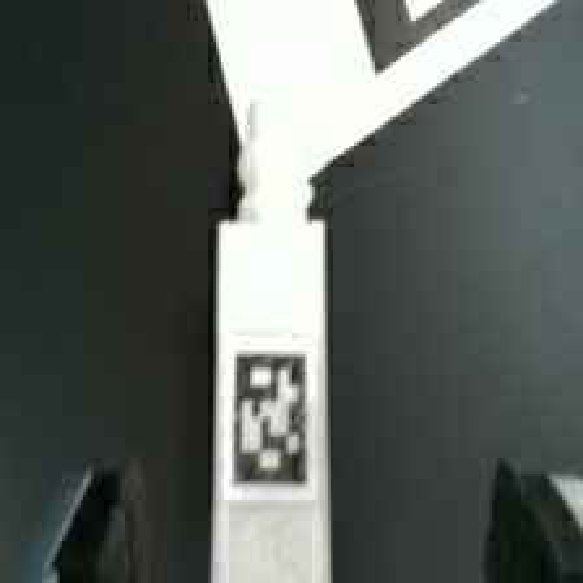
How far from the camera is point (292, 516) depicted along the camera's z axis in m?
0.108

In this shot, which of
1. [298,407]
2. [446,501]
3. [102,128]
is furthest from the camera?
[102,128]

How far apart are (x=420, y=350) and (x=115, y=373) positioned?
0.106 metres

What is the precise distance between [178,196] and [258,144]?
0.137ft

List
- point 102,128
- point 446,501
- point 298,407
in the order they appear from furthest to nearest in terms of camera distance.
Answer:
point 102,128
point 446,501
point 298,407

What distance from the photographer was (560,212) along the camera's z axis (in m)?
0.145

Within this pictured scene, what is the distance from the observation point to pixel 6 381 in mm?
147

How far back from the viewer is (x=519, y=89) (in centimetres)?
15.0

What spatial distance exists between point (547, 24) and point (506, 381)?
0.077 m

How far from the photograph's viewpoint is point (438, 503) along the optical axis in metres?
0.135

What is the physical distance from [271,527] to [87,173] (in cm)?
10.5

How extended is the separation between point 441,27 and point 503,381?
76mm

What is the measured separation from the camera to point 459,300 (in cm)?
14.3

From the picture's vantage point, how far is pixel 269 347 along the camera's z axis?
11.4cm

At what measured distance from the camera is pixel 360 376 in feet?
0.464

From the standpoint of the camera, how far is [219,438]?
0.367 ft

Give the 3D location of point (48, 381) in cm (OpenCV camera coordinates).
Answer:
(-8.8, 1.9, 14.6)

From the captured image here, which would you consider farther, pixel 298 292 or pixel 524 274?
pixel 524 274

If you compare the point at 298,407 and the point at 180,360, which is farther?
the point at 180,360

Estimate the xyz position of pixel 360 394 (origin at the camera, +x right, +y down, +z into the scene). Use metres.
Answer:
(0.022, 0.021, 0.141)

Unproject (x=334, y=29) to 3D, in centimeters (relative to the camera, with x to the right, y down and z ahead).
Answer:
(1.5, -5.5, 15.6)
